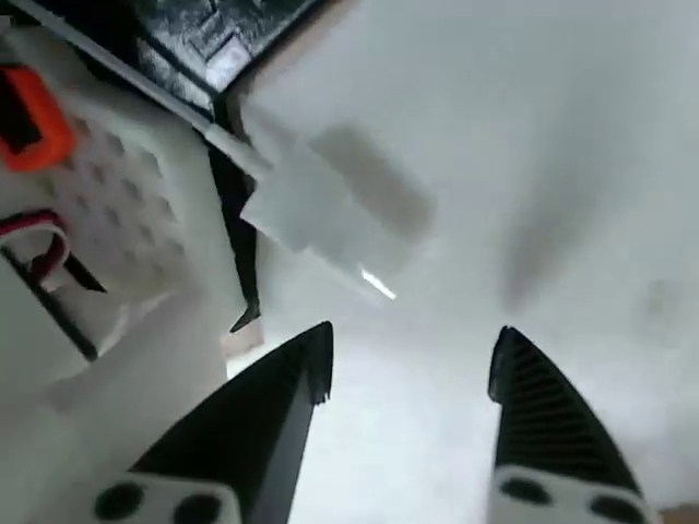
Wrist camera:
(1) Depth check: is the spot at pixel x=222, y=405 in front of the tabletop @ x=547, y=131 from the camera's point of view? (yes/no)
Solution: Yes.
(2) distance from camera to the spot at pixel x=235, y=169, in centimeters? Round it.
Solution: Approx. 14 cm.
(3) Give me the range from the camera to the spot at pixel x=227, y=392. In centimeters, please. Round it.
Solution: Approx. 10 cm.
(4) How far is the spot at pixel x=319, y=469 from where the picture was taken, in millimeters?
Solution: Approx. 186 mm.
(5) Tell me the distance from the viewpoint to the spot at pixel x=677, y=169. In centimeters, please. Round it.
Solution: Approx. 12 cm.
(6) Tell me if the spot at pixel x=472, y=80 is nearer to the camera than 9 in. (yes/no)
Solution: Yes.
